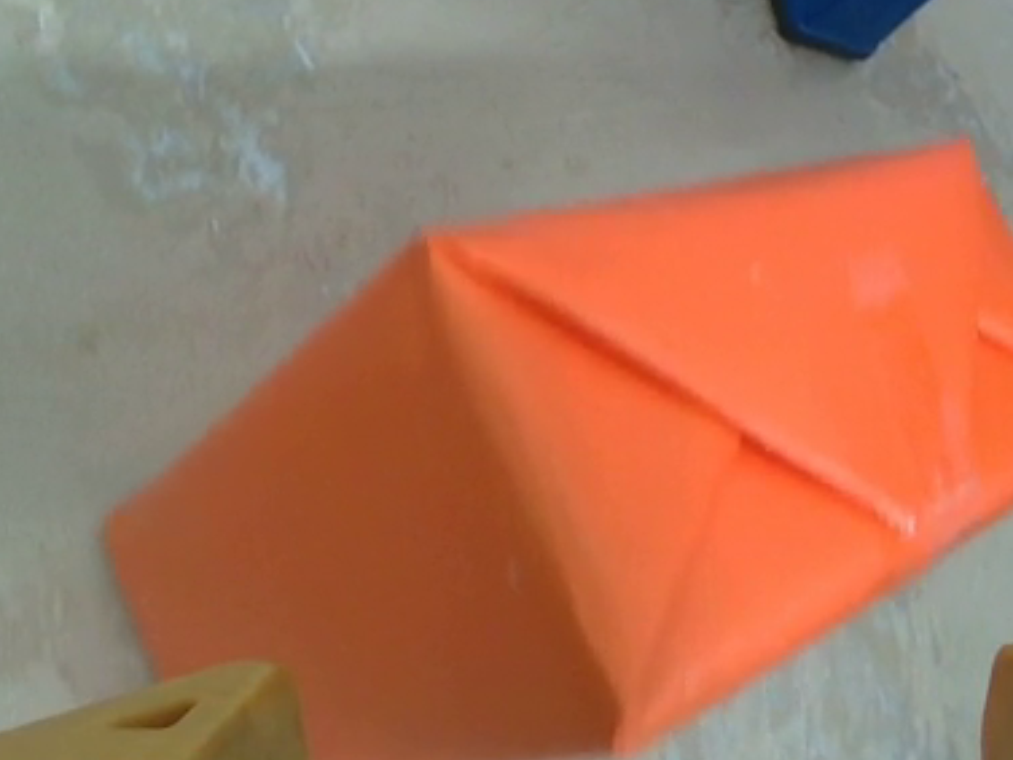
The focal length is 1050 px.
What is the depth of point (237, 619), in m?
0.19
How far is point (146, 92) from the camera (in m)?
0.28
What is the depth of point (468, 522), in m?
0.13
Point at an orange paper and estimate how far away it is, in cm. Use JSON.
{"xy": [597, 455], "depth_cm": 13.2}
